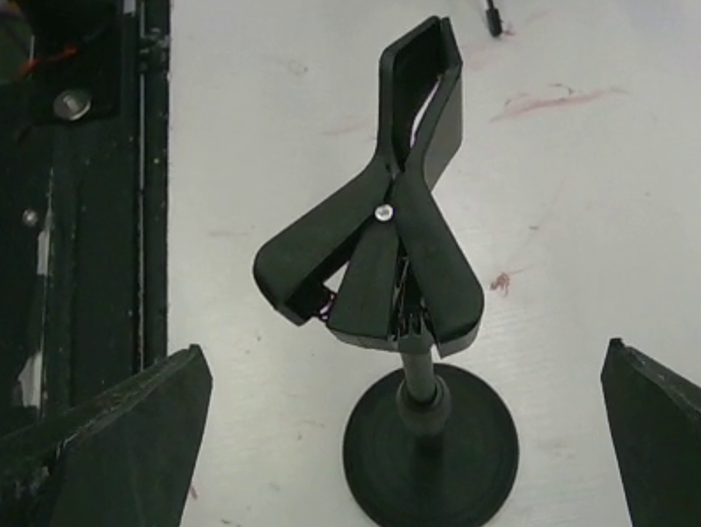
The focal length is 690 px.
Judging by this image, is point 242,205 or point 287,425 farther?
point 242,205

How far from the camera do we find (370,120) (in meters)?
0.549

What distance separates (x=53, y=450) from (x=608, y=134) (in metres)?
0.498

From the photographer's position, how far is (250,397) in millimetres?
466

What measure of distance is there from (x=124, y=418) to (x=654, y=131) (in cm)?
49.8

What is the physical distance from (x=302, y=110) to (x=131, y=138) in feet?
0.447

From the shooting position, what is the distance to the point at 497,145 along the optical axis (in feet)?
1.721

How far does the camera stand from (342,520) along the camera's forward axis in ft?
1.391

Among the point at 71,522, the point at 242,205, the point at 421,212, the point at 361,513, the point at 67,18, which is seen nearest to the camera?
the point at 71,522

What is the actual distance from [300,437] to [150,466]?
0.336 meters

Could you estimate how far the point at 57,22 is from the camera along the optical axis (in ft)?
1.918

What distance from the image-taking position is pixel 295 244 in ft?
0.516

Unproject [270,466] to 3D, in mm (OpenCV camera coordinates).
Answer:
(-50, 128, 444)

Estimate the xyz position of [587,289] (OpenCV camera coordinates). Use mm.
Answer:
(165, 18, 465)

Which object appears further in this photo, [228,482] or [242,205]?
[242,205]

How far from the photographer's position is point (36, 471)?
0.090 m

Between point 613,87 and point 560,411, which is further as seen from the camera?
point 613,87

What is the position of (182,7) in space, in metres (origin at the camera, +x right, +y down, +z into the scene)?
(-0.145, -0.222, 0.625)

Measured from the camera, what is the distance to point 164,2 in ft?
2.078

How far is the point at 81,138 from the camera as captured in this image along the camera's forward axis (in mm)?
574

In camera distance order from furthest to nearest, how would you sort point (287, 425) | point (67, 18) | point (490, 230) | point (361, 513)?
point (67, 18), point (490, 230), point (287, 425), point (361, 513)

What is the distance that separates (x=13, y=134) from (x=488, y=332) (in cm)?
40.8

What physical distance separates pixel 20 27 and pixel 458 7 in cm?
38.0
